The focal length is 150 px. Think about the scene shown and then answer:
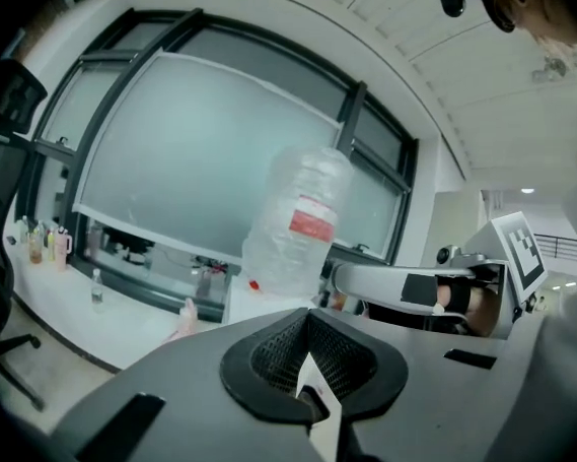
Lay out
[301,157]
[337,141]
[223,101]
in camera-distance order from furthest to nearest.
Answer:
[337,141], [223,101], [301,157]

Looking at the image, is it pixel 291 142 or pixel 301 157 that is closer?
pixel 301 157

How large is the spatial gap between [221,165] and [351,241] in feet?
3.491

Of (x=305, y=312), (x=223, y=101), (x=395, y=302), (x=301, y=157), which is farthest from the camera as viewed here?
(x=223, y=101)

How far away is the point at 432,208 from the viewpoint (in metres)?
0.998

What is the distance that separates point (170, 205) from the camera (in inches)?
31.07

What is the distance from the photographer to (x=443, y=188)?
3.405 ft

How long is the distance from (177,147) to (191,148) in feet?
0.275

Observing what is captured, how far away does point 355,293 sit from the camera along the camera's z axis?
3.54 inches

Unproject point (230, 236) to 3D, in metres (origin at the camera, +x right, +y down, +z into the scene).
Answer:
(-0.351, 0.030, 0.912)

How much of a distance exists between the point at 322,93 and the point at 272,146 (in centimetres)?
75.6

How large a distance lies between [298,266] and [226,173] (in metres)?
0.755

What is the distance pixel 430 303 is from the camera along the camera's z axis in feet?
0.209

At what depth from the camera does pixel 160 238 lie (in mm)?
781

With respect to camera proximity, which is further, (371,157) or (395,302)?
(371,157)

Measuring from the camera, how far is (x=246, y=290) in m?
0.435

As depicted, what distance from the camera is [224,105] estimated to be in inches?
31.63

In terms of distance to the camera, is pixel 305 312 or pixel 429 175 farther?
pixel 429 175

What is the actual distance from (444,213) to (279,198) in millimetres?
1368

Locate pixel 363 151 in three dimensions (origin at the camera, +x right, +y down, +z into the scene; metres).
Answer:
(0.564, -0.615, 1.021)

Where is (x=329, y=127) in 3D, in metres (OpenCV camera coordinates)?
(0.299, -0.809, 1.037)

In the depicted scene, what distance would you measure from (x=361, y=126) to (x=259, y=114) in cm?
94.3

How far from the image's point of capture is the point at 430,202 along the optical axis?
102.5 centimetres
